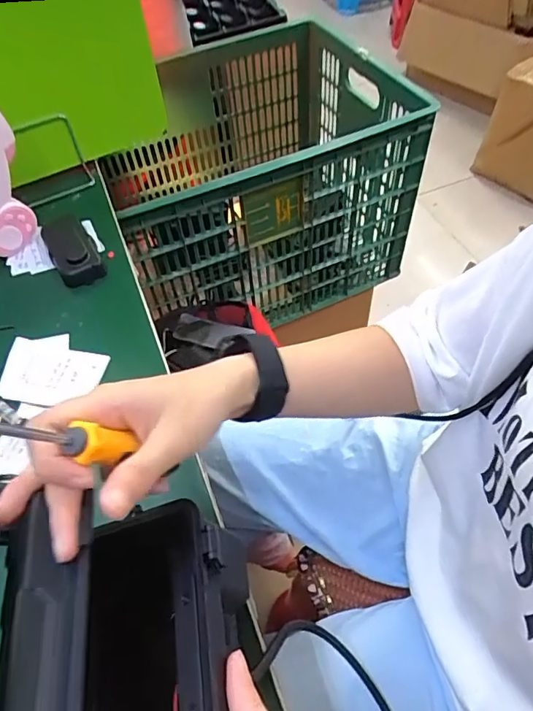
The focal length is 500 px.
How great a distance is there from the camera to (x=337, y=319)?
1.119 m

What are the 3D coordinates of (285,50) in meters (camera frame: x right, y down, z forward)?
(0.039, -0.636, 1.043)

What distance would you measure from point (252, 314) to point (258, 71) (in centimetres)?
55.7

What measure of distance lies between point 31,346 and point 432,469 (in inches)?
16.63

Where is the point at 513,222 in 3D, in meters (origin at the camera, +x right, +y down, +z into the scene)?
(0.929, -0.501, 1.879)

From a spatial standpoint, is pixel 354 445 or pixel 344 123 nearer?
pixel 354 445

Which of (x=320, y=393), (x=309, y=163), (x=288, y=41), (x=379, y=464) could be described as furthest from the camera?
(x=288, y=41)

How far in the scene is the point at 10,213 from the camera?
0.570 metres

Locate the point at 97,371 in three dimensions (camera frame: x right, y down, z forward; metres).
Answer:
(-0.168, 0.016, 0.498)

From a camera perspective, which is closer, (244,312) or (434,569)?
(434,569)

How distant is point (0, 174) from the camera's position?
0.548 metres

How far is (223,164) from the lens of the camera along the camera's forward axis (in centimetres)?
115.3

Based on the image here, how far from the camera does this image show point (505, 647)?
0.383 m

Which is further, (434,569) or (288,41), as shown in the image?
(288,41)

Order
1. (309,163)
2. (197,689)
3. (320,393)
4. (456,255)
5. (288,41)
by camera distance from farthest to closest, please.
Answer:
(456,255), (288,41), (309,163), (320,393), (197,689)

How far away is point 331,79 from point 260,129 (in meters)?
0.181

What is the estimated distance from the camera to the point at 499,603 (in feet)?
1.281

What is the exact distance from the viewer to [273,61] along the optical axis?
41.19 inches

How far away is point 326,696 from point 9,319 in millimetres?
506

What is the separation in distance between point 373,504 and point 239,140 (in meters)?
0.891

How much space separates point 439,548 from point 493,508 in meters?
0.110

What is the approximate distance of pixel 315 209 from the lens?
892 millimetres

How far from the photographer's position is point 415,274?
1.773 m
